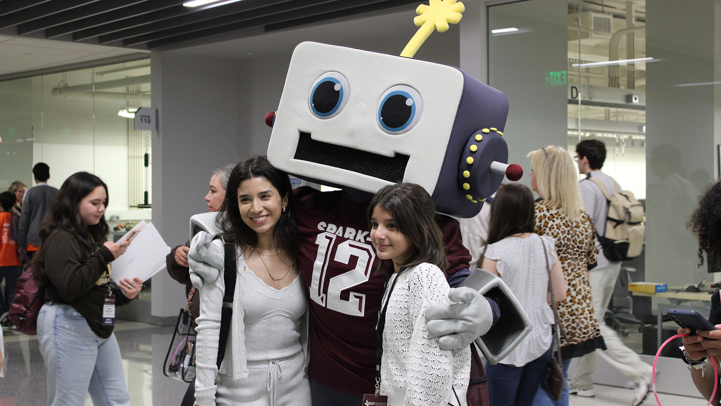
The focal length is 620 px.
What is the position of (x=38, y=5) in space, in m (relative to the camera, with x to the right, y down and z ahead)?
(-2.73, -1.67, 5.24)

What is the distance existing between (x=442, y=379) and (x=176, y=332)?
187cm

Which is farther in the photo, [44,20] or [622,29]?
[44,20]

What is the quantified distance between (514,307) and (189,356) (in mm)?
1608

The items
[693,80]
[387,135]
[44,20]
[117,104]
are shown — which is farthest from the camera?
[117,104]

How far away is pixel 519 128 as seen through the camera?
190 inches

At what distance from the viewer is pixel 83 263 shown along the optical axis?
8.69 ft

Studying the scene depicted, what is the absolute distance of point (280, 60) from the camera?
6793 mm

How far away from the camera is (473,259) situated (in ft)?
11.7

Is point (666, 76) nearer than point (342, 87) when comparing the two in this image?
No

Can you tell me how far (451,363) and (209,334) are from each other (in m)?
0.70

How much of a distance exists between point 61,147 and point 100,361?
20.4ft

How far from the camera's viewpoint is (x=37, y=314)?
2670 mm

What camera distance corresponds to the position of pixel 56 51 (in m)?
6.93

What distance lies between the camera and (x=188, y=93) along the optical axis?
6.68 m

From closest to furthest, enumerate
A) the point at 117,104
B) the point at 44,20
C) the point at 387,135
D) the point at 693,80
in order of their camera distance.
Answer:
the point at 387,135 → the point at 693,80 → the point at 44,20 → the point at 117,104

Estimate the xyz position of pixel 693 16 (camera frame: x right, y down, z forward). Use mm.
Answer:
(2318, -1299, 4305)

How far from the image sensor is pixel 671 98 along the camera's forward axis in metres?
4.43

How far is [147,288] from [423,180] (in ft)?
19.7

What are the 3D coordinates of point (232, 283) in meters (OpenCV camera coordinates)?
(-0.37, 0.24, 1.80)

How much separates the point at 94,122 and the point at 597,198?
20.2 ft

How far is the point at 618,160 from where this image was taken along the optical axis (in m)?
4.56

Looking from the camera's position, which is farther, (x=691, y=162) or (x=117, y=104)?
(x=117, y=104)
